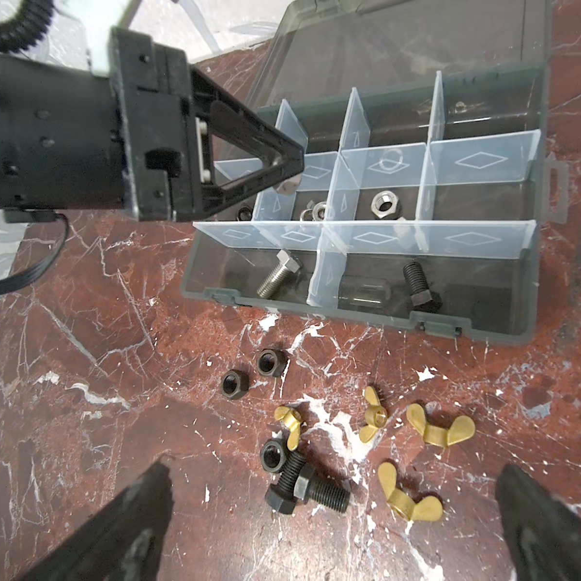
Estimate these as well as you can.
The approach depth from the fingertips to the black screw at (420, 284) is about 171 mm.
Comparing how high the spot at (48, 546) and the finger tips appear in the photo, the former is lower.
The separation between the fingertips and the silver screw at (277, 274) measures 238 mm.
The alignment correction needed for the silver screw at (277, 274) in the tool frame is 47 mm left and 40 mm down.
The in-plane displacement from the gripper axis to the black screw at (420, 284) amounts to 75 mm right and 24 mm down.
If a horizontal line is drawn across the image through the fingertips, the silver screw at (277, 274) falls above it.
